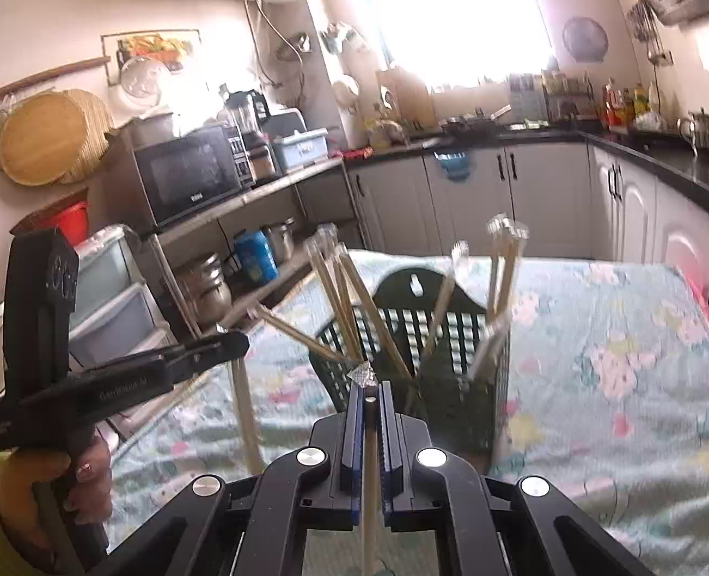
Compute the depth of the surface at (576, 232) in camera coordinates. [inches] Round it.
It's about 54 in away.

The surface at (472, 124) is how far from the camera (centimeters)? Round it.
It's about 142 cm away.

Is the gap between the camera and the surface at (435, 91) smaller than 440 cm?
yes

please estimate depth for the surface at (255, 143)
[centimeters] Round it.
125 cm or so.

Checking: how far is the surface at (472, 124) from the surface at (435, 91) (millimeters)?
Looks like 649 mm.

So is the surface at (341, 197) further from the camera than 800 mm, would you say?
yes

